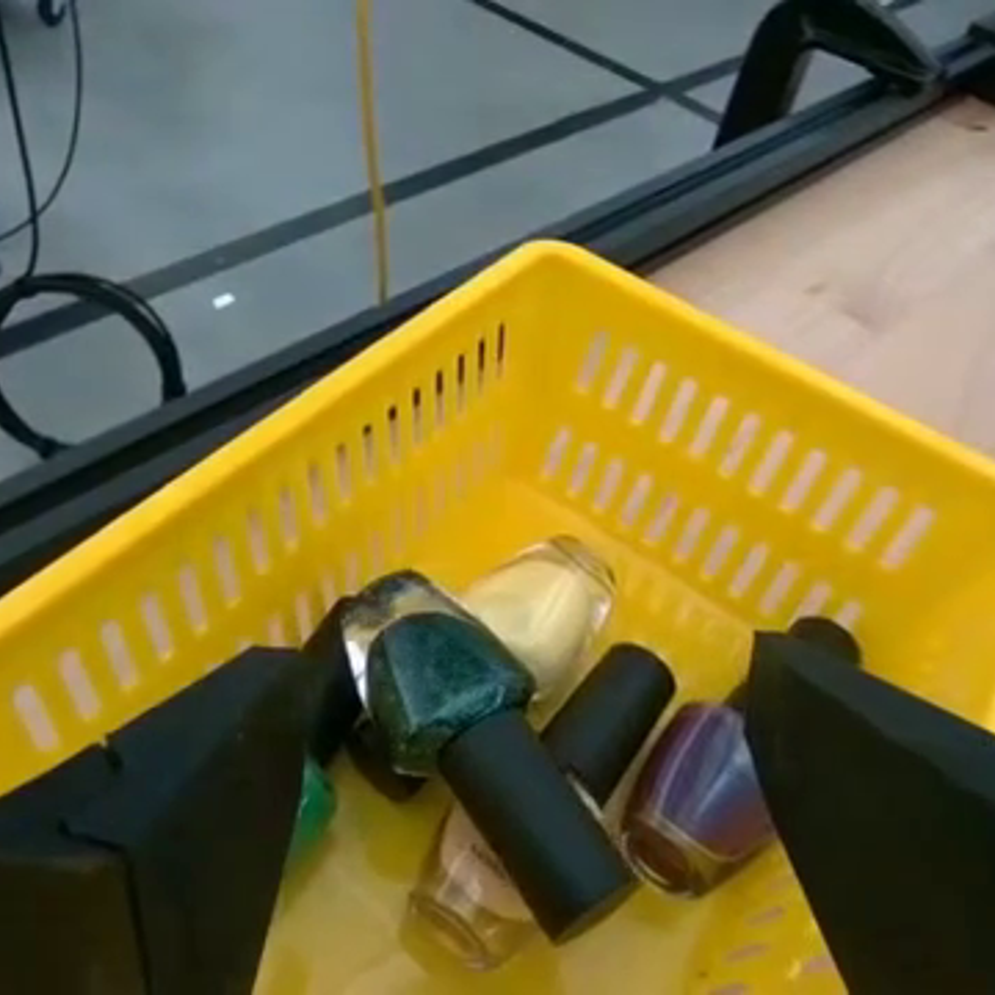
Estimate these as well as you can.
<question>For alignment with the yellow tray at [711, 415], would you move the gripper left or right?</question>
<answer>right</answer>
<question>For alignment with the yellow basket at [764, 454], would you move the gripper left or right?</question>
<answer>right</answer>
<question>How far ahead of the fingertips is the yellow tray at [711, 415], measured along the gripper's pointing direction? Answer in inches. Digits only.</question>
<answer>3.0</answer>
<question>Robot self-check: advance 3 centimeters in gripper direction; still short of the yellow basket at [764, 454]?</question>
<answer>yes</answer>
